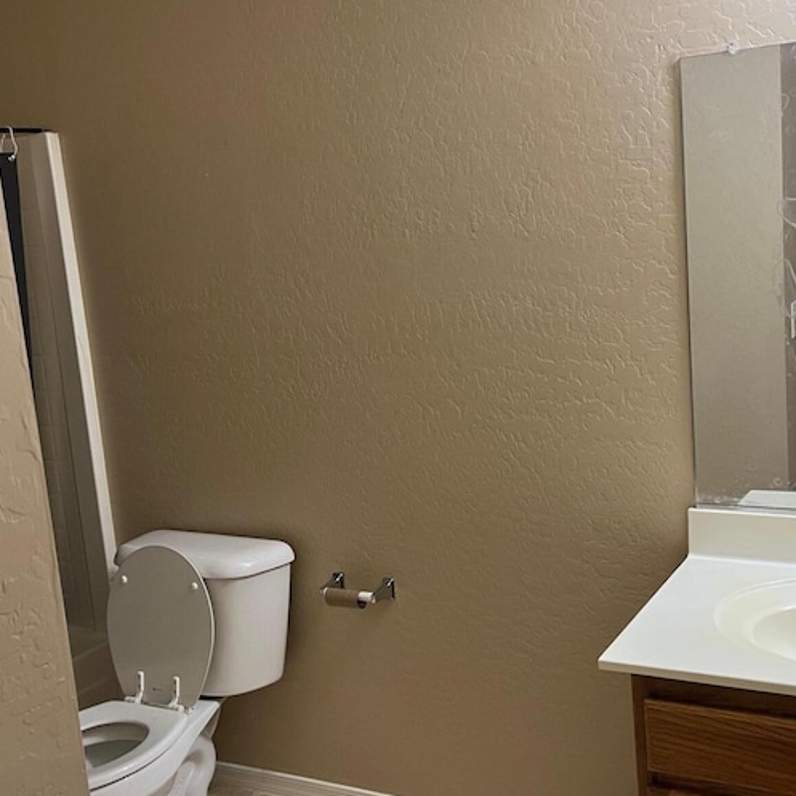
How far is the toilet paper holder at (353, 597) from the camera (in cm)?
261.5
